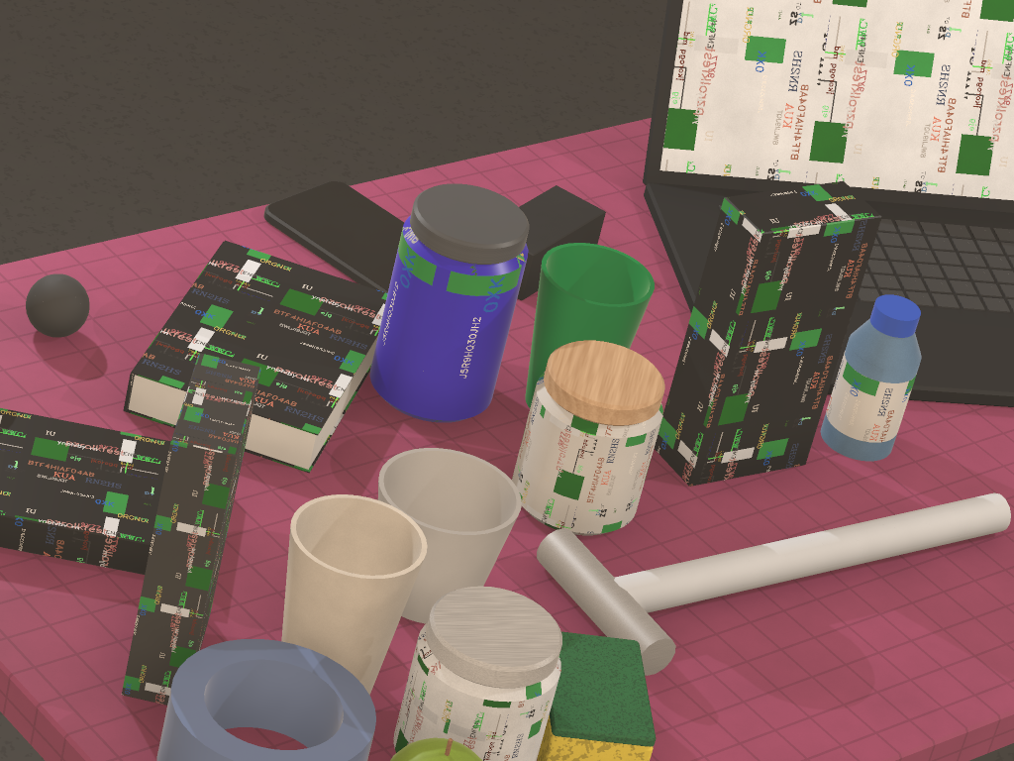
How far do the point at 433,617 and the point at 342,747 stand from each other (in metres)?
0.089

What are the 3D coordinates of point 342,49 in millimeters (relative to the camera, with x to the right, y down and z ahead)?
(-195, -392, 4412)

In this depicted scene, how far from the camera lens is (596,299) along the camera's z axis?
2.388m

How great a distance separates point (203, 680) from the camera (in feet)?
6.590

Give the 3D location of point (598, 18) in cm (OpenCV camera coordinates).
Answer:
(11.3, -44.8, 461.6)

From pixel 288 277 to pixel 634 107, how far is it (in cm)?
208.1

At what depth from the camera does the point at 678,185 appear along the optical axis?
8.667 feet

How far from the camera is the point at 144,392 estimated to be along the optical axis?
7.479ft

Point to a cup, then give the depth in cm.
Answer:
(451,518), 220.6 cm

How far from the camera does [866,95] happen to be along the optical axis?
8.731ft

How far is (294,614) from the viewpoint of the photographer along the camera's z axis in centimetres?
206.3

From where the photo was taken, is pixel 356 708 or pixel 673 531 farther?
pixel 673 531

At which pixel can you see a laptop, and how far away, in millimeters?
(868, 128), 2668 millimeters

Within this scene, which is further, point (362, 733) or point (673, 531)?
point (673, 531)

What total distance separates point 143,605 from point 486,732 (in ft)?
0.652

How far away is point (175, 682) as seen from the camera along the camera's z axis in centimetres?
200.2

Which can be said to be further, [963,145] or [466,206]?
[963,145]

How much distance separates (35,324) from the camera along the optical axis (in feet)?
7.624

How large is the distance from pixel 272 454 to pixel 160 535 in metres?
0.283
